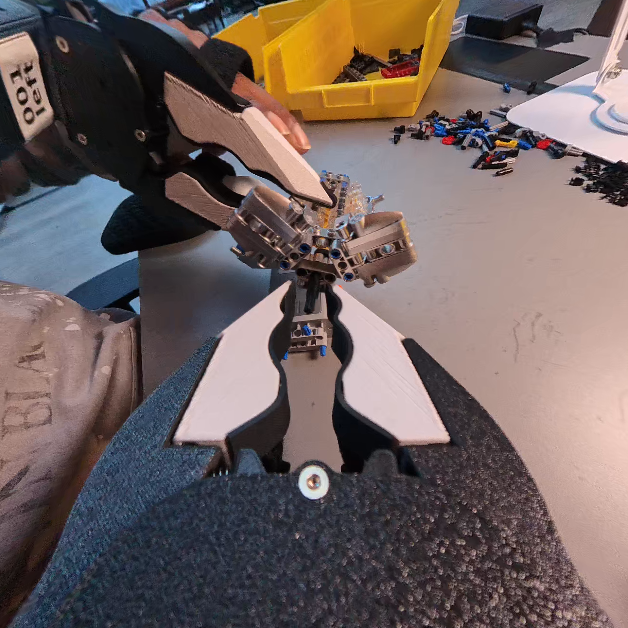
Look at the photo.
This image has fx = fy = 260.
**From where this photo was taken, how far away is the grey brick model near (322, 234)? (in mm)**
Depth: 135 millimetres.

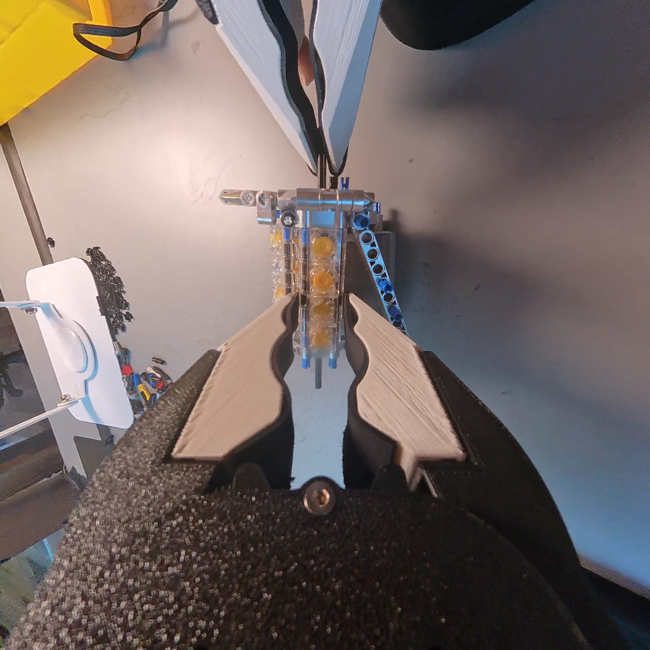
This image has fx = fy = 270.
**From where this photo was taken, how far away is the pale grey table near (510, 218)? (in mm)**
Depth: 158 millimetres.

